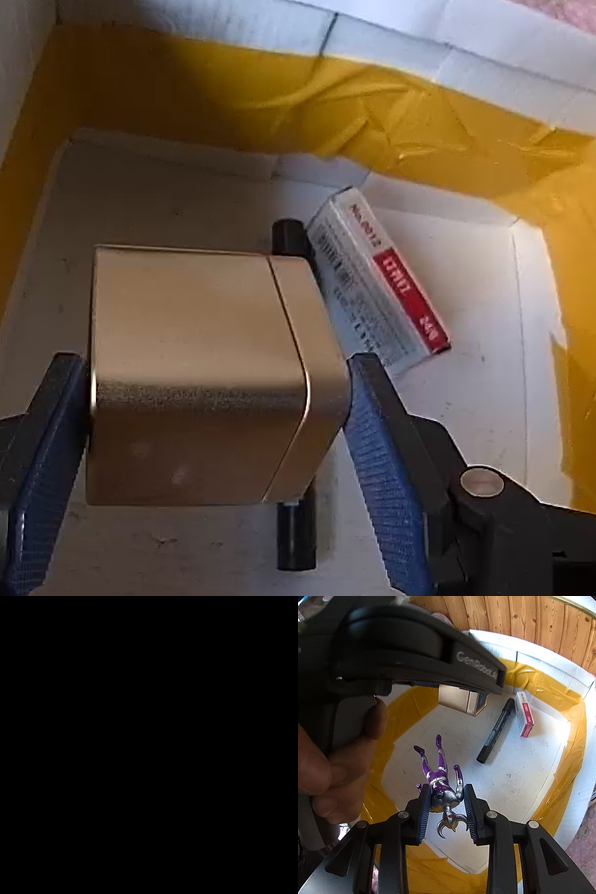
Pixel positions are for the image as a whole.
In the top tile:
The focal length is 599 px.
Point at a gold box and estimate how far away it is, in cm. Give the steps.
Location: (206, 374)
Edges: (90, 376), (350, 383)
Size in pixels = sqrt((350 - 90)**2 + (383 - 376)**2) = 260 px
Physical size ~ 5.0 cm
Distance from the camera = focal length * physical size / size in pixels = 599 * 5.0 / 260 = 11.5 cm
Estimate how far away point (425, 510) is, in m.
0.071
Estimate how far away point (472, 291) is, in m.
0.250
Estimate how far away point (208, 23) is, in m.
0.185
